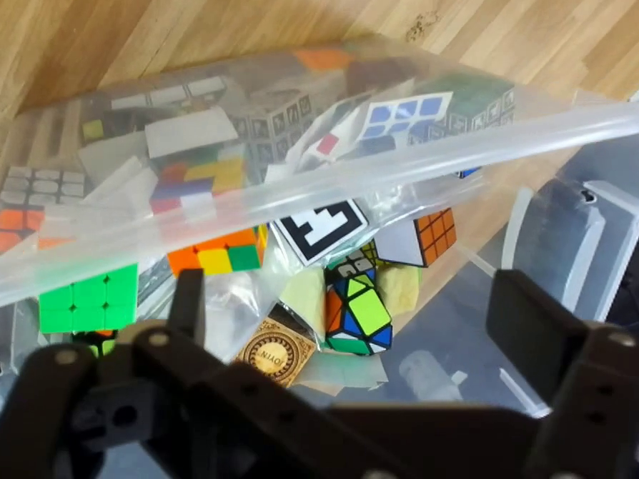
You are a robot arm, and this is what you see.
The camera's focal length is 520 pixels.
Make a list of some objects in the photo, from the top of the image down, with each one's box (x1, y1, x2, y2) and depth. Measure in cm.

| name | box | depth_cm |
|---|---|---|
| black white marker cube | [229, 90, 313, 176] | 35.7 |
| gray orange puzzle cube | [362, 208, 457, 267] | 46.5 |
| orange puzzle cube | [167, 225, 267, 276] | 30.6 |
| clear plastic bag | [141, 245, 295, 362] | 40.0 |
| green puzzle cube | [39, 264, 138, 333] | 30.3 |

